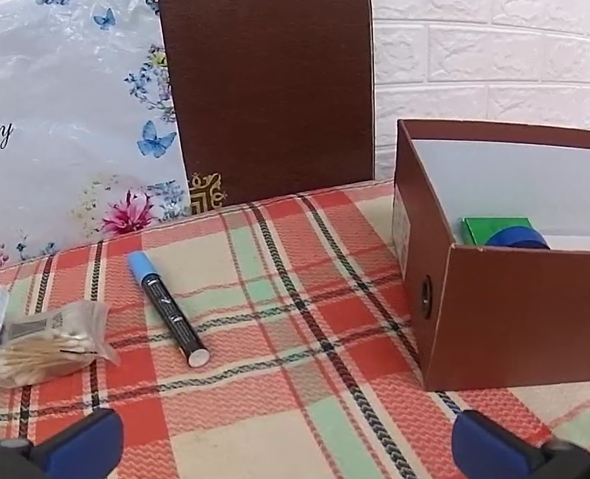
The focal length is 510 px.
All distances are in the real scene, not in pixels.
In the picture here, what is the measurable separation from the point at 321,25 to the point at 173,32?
5.48 inches

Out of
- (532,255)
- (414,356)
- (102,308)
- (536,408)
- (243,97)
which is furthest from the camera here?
(243,97)

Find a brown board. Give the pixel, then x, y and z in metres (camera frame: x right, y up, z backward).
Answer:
[267,77], at (-0.025, 0.153, -0.459)

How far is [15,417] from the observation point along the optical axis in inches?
10.15

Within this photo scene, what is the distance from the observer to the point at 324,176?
1.707 feet

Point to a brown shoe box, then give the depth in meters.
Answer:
[572, 305], 0.233 meters

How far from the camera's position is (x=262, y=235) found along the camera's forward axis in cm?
42.9

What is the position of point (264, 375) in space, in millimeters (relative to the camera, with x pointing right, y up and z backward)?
(-18, -80, -291)

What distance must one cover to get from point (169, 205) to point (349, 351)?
253 mm

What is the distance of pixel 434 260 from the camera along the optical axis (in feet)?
0.856

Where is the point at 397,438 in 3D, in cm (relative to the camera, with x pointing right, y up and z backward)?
(5.4, -10.3, -24.6)

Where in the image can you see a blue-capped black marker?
(166, 308)

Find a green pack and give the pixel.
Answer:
(492, 228)

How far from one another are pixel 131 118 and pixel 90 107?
39 millimetres

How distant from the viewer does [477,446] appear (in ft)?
0.379

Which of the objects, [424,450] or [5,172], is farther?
[5,172]

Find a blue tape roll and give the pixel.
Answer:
(525, 240)

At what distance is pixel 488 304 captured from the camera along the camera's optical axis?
237 millimetres

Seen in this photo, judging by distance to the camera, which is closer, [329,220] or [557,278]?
[557,278]

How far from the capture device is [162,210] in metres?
0.477

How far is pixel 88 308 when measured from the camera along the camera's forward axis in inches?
12.84

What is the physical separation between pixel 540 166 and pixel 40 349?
392 millimetres
